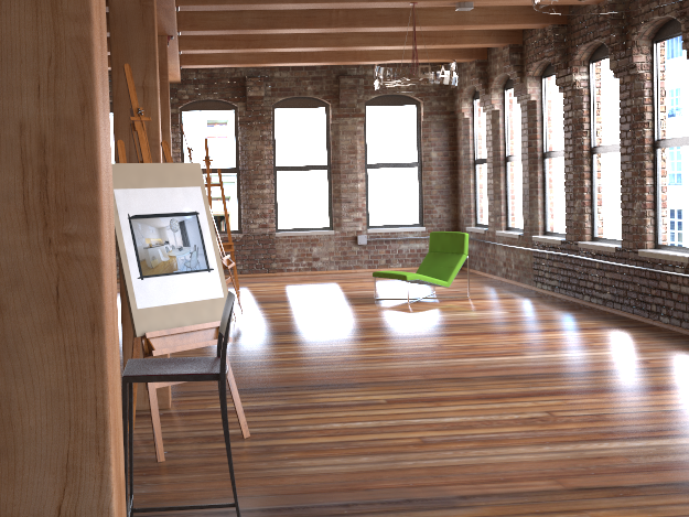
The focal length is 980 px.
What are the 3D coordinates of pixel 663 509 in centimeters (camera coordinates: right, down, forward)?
(133, 105, 423)

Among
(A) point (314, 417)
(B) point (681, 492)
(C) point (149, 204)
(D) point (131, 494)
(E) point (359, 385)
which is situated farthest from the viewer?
(E) point (359, 385)

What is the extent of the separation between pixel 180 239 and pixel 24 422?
366 cm

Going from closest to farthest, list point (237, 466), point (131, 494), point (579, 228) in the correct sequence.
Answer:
1. point (131, 494)
2. point (237, 466)
3. point (579, 228)

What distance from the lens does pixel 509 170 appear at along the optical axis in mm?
13849

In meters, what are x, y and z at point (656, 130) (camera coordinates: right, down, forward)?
(2.99, -1.23, 9.59)

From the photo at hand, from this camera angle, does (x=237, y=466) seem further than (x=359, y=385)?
No

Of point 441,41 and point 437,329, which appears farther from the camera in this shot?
point 441,41

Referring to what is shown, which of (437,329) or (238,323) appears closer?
(437,329)

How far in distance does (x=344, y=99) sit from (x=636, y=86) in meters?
6.51

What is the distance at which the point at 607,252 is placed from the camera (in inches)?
409

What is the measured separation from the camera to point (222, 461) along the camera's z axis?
504 centimetres

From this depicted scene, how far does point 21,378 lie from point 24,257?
0.76 ft

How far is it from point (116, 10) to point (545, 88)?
7537 mm

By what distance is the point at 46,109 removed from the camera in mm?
1790

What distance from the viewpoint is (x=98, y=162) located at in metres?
1.81

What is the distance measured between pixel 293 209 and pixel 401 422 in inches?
399

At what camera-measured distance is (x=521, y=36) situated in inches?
492

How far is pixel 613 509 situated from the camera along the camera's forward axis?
13.9 feet

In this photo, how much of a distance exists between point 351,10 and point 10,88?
30.3 feet

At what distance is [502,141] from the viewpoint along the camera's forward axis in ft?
45.8

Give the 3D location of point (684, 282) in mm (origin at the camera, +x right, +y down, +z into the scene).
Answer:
(2987, 211, 8860)

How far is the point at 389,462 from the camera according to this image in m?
4.98
